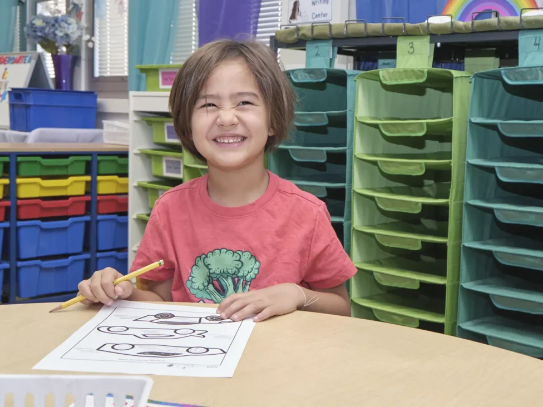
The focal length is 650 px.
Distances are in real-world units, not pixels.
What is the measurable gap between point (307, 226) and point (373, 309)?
71 centimetres

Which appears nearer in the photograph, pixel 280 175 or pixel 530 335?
pixel 530 335

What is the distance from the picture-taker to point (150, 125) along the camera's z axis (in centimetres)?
268

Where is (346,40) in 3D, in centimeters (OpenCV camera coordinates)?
(21, -46, 184)

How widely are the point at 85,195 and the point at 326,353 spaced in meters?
2.19

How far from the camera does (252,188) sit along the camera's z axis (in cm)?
113

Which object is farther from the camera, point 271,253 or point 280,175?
point 280,175

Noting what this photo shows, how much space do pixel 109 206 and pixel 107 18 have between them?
5.23 ft

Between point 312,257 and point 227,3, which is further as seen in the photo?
point 227,3

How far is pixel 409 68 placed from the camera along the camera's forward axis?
5.29 ft

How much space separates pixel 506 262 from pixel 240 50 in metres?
0.84

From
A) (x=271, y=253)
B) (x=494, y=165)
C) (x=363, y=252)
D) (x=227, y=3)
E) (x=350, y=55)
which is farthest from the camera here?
(x=227, y=3)

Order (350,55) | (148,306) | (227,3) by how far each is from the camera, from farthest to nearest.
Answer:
(227,3) > (350,55) > (148,306)

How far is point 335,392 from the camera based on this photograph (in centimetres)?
58

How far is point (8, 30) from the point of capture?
14.0 ft

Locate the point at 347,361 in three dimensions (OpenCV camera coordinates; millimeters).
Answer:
(78, 162, 664)

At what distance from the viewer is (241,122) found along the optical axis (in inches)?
41.2

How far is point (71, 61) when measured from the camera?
12.3 feet

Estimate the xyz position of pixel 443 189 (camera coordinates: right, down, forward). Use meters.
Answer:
(0.48, -0.04, 1.83)

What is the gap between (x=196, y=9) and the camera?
3.15m

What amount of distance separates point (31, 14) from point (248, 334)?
13.9 ft

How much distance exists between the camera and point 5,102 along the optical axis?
3.77 meters

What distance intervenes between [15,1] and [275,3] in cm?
222
